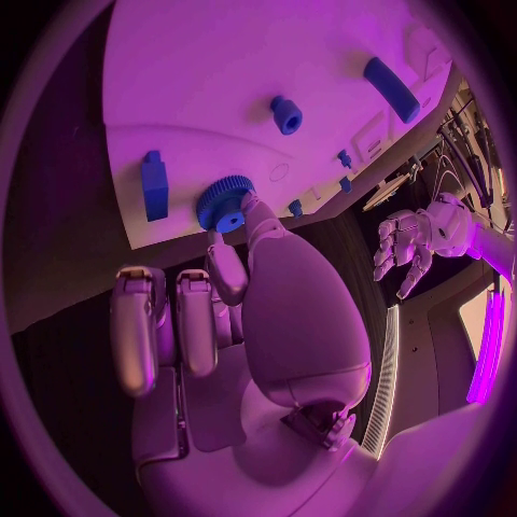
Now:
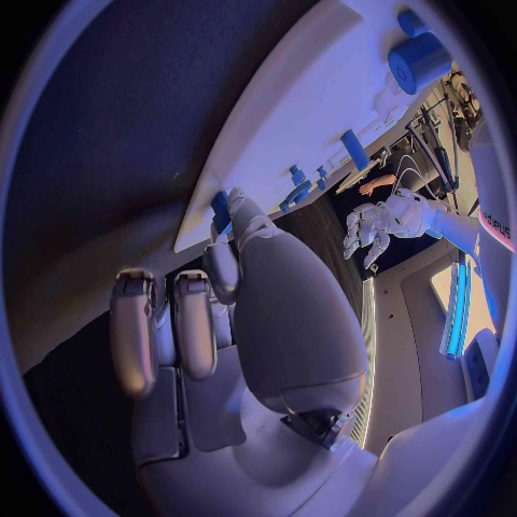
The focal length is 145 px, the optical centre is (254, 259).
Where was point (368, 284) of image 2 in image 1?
[393, 313]
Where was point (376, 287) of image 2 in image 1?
[401, 316]
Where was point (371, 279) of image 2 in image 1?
[396, 306]
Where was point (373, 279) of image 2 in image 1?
[398, 307]
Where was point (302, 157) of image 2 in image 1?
[295, 91]
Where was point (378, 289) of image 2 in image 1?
[403, 318]
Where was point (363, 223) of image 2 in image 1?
[400, 235]
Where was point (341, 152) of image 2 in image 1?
[370, 130]
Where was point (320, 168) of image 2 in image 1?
[342, 153]
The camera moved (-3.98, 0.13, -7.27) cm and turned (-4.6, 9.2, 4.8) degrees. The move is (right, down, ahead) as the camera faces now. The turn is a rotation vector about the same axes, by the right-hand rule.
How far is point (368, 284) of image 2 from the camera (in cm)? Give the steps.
In image 1: (393, 313)
Lens distortion: too large to triangulate
Depth by eye ≈ 250.0 cm
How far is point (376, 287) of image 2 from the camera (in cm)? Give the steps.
In image 1: (401, 316)
Lens distortion: too large to triangulate
Depth by eye ≈ 232.5 cm
